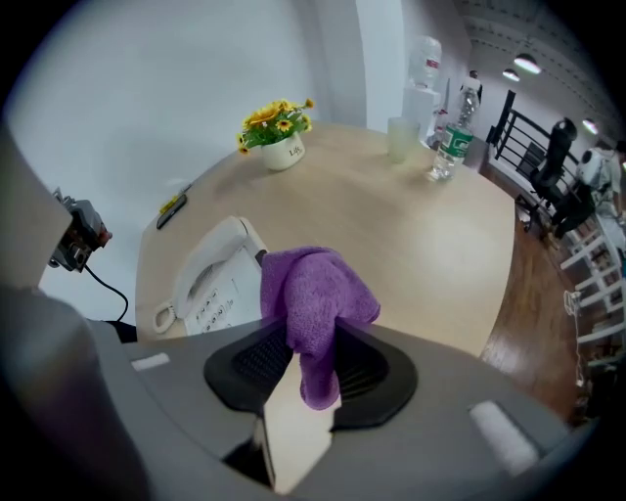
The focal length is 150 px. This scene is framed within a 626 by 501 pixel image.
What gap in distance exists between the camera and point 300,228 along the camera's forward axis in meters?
0.27

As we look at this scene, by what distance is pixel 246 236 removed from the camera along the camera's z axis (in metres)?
0.18

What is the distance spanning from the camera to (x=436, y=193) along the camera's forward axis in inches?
9.77

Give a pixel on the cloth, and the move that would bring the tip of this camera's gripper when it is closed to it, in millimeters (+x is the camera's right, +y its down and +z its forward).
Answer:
[311, 302], offset (5, -19, -19)

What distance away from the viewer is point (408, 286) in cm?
18.1

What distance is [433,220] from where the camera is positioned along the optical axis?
0.22m

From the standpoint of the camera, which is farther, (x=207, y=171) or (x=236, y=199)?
(x=207, y=171)

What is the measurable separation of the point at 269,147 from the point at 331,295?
1.343ft

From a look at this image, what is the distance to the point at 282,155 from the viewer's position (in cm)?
35.8

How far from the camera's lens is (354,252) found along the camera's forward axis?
226 mm

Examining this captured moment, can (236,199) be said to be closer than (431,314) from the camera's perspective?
No

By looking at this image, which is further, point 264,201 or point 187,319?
point 264,201

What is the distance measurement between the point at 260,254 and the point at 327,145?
1.434ft

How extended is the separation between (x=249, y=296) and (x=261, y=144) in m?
0.38

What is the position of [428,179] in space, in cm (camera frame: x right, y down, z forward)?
(26.4, -15.8, 27.1)

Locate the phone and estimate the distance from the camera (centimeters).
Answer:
[217, 279], 18.8 centimeters

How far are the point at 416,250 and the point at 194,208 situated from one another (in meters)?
0.62

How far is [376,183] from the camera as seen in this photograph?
0.29m

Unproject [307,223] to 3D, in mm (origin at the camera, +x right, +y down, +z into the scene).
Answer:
(-12, -46, 274)
